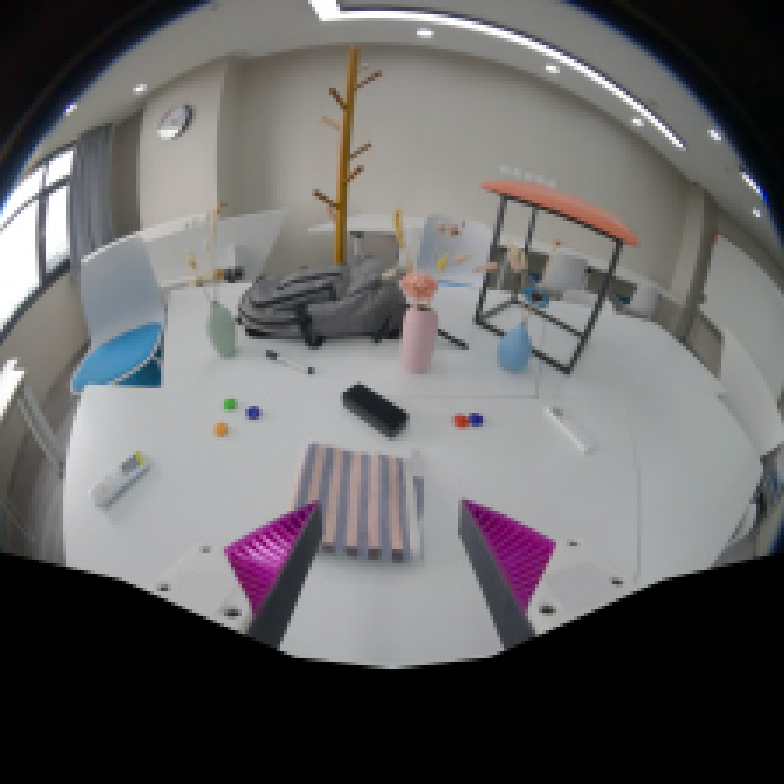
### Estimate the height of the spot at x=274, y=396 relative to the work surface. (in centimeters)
It's 0.0 centimeters up.

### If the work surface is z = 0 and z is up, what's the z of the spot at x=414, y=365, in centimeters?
It's 2.2 centimeters up.

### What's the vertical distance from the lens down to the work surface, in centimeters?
The camera is at 42.7 centimeters.

